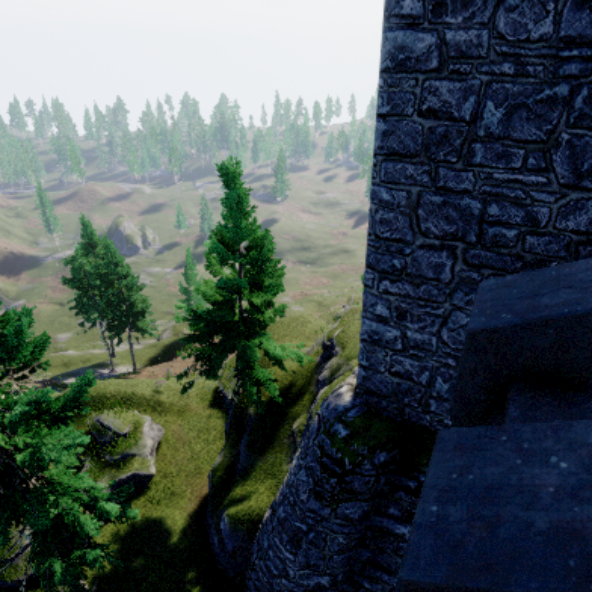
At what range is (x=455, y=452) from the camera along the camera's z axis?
328 centimetres

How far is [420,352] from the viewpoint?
374 inches

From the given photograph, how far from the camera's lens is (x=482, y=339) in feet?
16.2

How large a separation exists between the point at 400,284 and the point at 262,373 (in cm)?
955

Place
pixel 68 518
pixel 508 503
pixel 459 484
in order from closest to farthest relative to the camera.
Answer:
pixel 508 503 < pixel 459 484 < pixel 68 518

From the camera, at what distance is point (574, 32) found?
660 cm

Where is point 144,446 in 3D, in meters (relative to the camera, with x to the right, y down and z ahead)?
(-6.40, 6.44, 20.07)

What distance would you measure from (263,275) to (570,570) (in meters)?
15.4

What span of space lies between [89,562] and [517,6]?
1368cm

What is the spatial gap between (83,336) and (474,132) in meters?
67.4

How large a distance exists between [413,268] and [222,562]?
11791mm

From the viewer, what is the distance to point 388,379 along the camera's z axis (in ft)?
33.2

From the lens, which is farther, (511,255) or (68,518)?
(68,518)

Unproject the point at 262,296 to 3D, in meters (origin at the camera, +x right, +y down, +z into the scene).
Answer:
(-1.24, 0.12, 18.16)

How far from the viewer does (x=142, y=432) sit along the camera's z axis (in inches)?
804

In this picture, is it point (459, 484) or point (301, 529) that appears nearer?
point (459, 484)

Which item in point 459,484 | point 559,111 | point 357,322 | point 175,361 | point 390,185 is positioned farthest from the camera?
point 175,361

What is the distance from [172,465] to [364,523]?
1181 centimetres

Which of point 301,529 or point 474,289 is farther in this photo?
point 301,529

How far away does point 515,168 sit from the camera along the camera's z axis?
7505mm

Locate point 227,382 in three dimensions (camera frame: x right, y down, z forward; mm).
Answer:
(-3505, 4573, 24643)

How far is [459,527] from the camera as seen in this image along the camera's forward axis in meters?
2.66

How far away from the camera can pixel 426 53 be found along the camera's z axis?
7.56 meters
